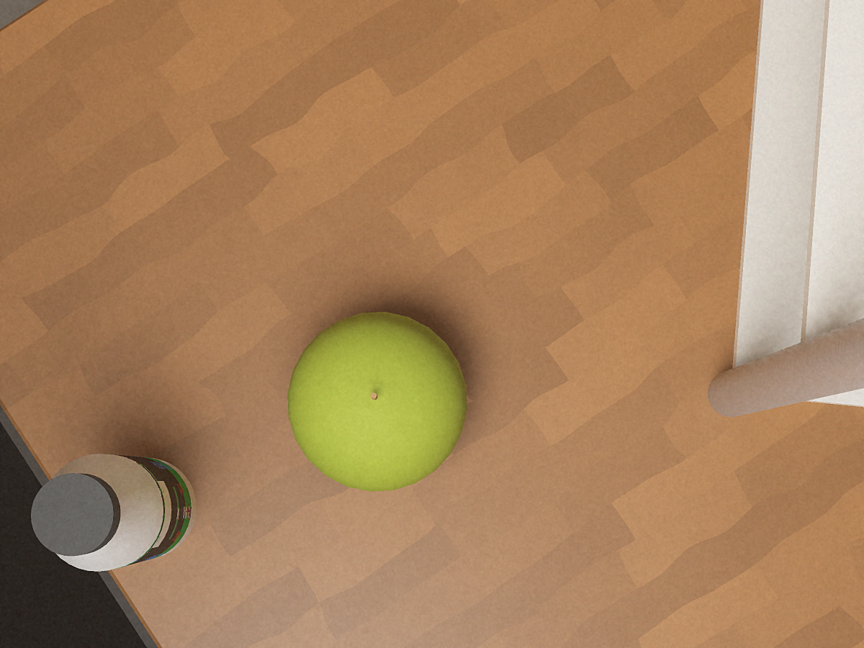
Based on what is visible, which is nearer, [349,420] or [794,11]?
[349,420]

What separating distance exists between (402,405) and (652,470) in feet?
0.45

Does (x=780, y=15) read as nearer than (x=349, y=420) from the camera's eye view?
No

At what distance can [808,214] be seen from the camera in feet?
2.31

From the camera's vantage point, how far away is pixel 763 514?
69.7cm

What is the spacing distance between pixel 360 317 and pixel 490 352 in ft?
0.26

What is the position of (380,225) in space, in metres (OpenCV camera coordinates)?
(-0.024, -0.046, 0.711)

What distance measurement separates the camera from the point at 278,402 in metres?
0.70

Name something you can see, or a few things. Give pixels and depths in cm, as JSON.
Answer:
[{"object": "bottle", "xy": [114, 511], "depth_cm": 55.7}]

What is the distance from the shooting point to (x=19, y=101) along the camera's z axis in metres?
0.72

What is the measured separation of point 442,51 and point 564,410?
7.01 inches

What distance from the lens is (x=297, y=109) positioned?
0.72 metres

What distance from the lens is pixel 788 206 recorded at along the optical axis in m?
0.70

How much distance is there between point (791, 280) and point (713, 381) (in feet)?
0.19

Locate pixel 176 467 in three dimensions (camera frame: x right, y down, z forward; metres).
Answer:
(-0.117, 0.066, 0.698)

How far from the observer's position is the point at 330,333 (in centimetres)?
65.2

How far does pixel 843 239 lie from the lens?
0.57 meters
